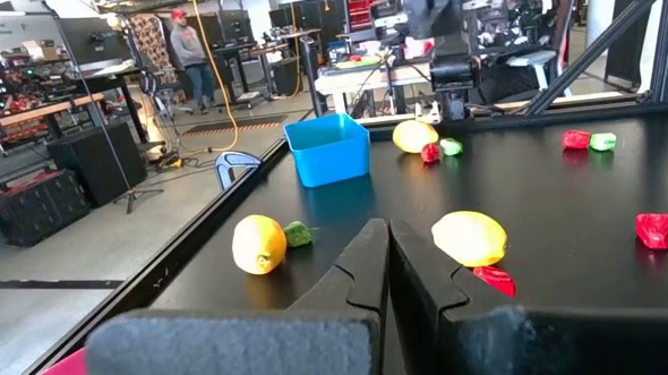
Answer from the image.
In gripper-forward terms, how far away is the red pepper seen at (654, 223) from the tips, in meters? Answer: ~0.189 m.
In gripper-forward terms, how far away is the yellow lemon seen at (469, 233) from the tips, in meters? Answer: ~0.187 m.
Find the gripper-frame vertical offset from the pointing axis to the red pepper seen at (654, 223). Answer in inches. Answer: Down 3.7 in.
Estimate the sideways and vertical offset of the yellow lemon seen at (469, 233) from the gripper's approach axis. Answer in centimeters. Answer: Right 8.7 cm, then down 10.3 cm.
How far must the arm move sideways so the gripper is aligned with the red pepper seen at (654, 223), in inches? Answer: Right 9.9 in.
